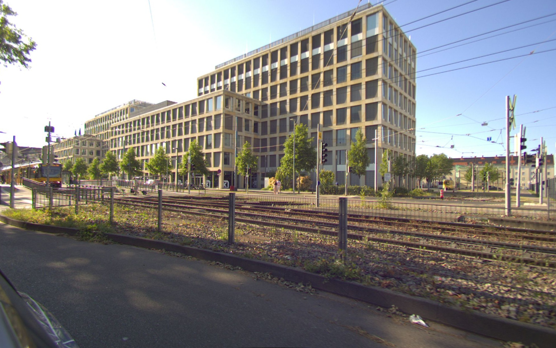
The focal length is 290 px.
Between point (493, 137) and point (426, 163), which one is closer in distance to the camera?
point (493, 137)

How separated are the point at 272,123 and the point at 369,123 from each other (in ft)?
73.1

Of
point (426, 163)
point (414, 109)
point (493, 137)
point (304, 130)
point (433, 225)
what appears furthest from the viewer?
point (414, 109)

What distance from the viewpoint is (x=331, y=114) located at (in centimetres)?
5366

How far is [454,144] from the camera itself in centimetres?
3008

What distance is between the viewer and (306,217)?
11237 mm

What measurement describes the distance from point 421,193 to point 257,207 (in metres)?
22.9

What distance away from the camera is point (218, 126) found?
5799 cm

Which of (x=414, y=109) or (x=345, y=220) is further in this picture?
(x=414, y=109)

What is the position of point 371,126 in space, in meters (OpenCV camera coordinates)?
(16.47, -7.52, 48.37)

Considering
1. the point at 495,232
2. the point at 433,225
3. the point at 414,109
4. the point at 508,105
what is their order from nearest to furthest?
the point at 495,232
the point at 433,225
the point at 508,105
the point at 414,109

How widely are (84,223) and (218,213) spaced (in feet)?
18.1

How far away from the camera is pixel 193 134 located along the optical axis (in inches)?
2484

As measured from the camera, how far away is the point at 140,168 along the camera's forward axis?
7066cm

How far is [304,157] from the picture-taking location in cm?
3478

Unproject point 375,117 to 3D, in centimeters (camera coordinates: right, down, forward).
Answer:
(1701, -890, 4809)

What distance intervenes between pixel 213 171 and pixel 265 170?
1161cm

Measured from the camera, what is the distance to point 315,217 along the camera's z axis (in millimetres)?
11764

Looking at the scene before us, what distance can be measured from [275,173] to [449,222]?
156 ft

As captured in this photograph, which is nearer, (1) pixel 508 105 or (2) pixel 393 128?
(1) pixel 508 105

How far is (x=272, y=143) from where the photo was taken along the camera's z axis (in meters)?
63.0

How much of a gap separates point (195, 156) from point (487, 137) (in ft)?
134

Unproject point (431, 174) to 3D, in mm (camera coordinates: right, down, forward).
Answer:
(29764, 303, 54562)
